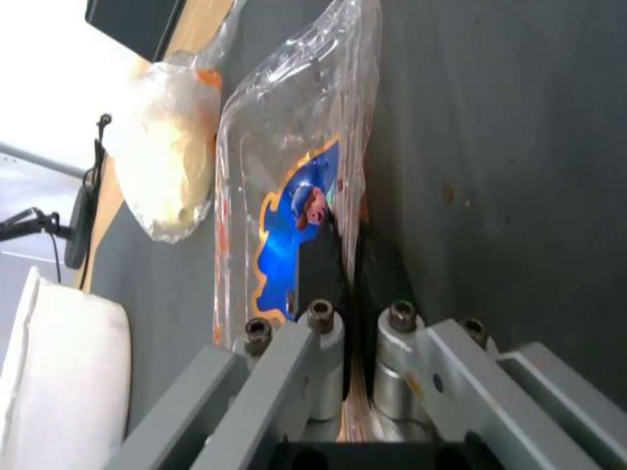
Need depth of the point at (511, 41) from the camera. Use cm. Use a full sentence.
The distance between the lens and the point at (511, 41) is 11.3 centimetres.
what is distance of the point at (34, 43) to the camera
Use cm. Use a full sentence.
In camera coordinates, the point at (34, 43) has a depth of 60.4 centimetres.
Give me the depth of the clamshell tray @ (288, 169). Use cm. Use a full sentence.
From the lens, the clamshell tray @ (288, 169) is about 15.1 centimetres away.
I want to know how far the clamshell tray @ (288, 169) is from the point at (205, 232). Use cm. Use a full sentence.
The Euclidean distance from the clamshell tray @ (288, 169) to the point at (205, 232) measures 13.1 centimetres.
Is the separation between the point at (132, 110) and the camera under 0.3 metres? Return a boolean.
true
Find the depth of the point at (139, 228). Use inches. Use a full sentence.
The z-distance from the camera to the point at (139, 228) is 15.3 inches.
